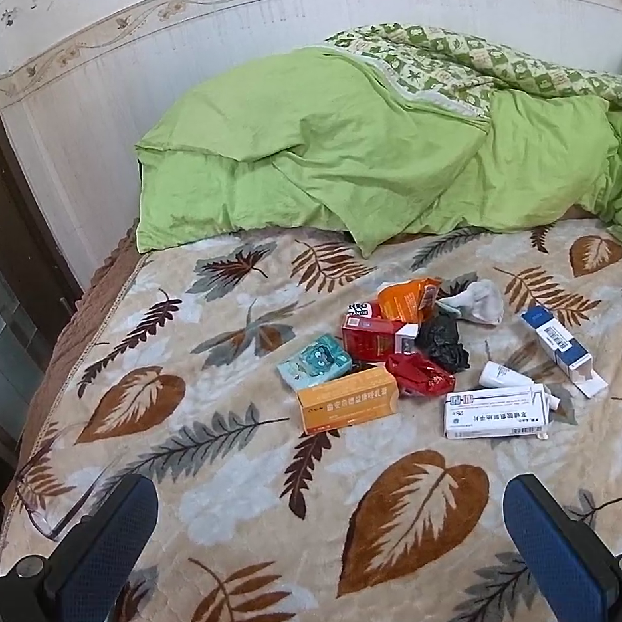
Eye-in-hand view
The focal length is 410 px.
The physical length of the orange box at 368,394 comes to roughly 105 mm.
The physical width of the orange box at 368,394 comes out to 54 mm.
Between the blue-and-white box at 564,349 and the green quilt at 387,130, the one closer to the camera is the blue-and-white box.
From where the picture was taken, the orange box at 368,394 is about 423 mm away.
